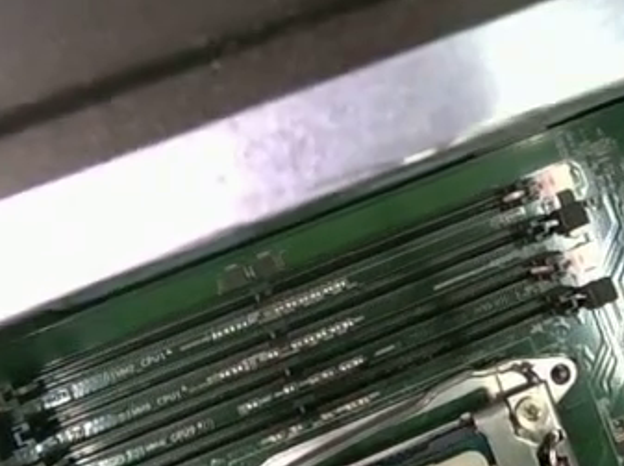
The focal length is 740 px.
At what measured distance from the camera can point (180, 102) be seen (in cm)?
4.5

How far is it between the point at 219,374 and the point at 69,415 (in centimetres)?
3.8

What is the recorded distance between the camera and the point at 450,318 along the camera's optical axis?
0.191m

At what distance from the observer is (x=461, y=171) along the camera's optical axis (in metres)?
0.193

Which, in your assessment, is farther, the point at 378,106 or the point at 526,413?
the point at 526,413

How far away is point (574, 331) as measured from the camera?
0.635 feet

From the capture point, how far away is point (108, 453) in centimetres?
19.0

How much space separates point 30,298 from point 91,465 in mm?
161

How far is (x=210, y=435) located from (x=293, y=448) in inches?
0.85

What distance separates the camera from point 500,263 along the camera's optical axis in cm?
19.2

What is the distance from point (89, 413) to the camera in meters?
0.190

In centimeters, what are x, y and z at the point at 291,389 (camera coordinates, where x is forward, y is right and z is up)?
(19.1, -0.5, -4.1)

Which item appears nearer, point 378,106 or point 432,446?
point 378,106

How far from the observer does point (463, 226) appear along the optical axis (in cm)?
19.2

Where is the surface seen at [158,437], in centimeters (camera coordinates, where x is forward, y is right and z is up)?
(19.1, -3.9, -5.2)

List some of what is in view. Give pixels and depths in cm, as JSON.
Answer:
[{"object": "case wall", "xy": [373, 13], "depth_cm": 4.5}]

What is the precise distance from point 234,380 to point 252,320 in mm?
16
